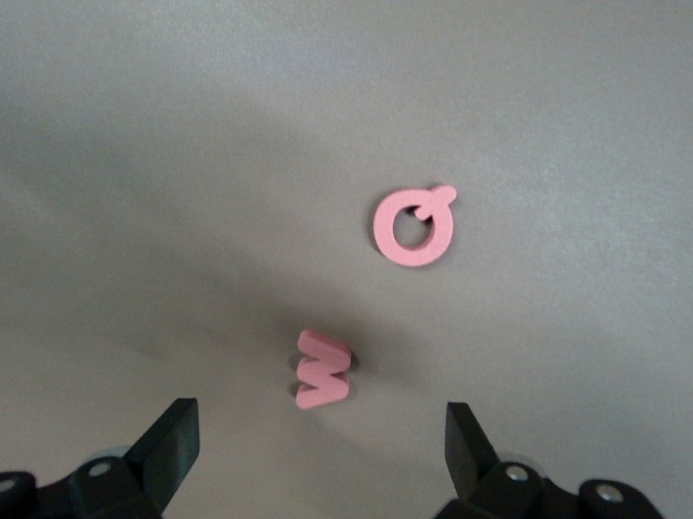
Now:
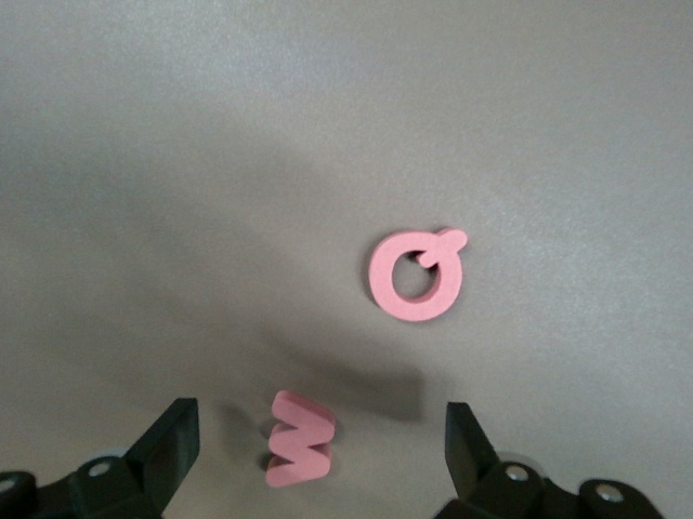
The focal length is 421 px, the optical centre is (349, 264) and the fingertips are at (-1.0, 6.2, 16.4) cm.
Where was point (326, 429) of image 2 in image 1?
[344, 360]
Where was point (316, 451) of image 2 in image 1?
[336, 378]
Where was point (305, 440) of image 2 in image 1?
[327, 369]
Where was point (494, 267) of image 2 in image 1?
[482, 217]
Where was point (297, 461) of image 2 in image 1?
[321, 386]
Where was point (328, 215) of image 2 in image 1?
[336, 179]
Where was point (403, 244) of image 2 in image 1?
[401, 201]
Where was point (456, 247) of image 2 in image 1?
[447, 201]
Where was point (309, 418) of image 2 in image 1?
[329, 352]
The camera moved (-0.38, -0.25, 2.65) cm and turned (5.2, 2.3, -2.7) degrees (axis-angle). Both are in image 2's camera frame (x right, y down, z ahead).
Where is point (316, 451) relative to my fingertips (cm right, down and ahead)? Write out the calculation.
In image 1: (336, 378)
Lens distortion: small
With the camera's turn undone = (336, 378) rotated by (-5.2, -2.3, 2.7) degrees = (312, 419)
Parallax in y = 419 - 451 = -32 px
Pixels from centre = 419 - 264 = 155 px
Depth = (focal length * move down - pixels from centre * move ahead) / parallax = (421 * (-0.25) - 155 * 2.65) / (-32) = (-105.25 - 410.75) / (-32) = -516 / (-32) = 16.1 cm
Right of the camera = (x - centre x) * depth / focal length = (316 - 349) * 16.1 / 421 = -1.3 cm
Down from the camera = (y - centre y) * depth / focal length = (451 - 264) * 16.1 / 421 = 7.2 cm
Offset = (right, down, depth) - fingertips = (-1.3, 7.2, 16.1) - (-1.0, 6.2, 16.4) = (-0.3, 1.0, -0.3) cm
If I closed now, would that point be between the fingertips? yes
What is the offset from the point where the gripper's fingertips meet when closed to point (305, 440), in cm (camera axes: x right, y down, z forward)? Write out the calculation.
In image 1: (327, 369)
Lens distortion: small
With the camera's turn undone = (327, 369) rotated by (-5.2, -2.3, 2.7) degrees = (303, 409)
Parallax in y = 409 - 440 = -31 px
Pixels from centre = 409 - 264 = 145 px
Depth = (focal length * move down - pixels from centre * move ahead) / parallax = (421 * (-0.25) - 145 * 2.65) / (-31) = (-105.25 - 384.25) / (-31) = -489.5 / (-31) = 15.8 cm
Right of the camera = (x - centre x) * depth / focal length = (305 - 349) * 15.8 / 421 = -1.7 cm
Down from the camera = (y - centre y) * depth / focal length = (440 - 264) * 15.8 / 421 = 6.6 cm
Offset = (right, down, depth) - fingertips = (-1.7, 6.6, 15.8) - (-1.0, 6.2, 16.4) = (-0.7, 0.4, -0.6) cm
If I closed now, would that point be between the fingertips? yes
